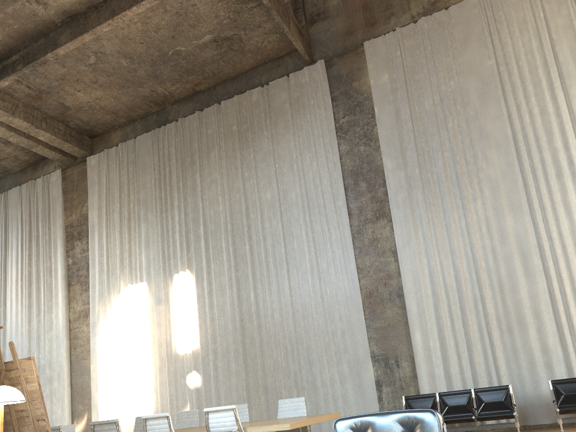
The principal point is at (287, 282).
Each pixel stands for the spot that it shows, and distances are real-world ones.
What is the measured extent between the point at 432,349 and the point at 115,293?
8.49 m

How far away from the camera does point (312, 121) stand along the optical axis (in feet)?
37.9

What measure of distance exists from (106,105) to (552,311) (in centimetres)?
1203

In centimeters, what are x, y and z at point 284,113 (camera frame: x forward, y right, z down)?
(1193, -9, -409)

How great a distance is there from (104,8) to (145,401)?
886cm

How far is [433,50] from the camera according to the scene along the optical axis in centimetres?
1046

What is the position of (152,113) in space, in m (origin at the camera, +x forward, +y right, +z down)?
(14.10, -3.87, -4.82)

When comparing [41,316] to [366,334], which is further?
[41,316]

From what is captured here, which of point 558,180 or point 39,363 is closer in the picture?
point 558,180

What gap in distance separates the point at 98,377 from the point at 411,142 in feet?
32.2

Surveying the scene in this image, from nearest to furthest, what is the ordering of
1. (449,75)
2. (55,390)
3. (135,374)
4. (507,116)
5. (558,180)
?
(558,180) → (507,116) → (449,75) → (135,374) → (55,390)

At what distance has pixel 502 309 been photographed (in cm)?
913

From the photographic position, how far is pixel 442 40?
34.2 feet

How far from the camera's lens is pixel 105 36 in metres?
11.1

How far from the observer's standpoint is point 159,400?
40.0 ft

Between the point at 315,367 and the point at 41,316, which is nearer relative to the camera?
the point at 315,367

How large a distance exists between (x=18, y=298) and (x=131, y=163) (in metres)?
5.59

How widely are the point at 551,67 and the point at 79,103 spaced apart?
447 inches

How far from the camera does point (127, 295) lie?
13237 millimetres

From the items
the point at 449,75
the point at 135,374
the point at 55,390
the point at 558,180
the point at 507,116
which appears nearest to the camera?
the point at 558,180

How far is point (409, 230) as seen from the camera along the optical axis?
1011 centimetres

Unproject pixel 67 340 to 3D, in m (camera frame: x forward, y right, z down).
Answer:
(14.04, -6.25, 1.62)

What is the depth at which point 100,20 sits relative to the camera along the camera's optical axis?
10.1 meters
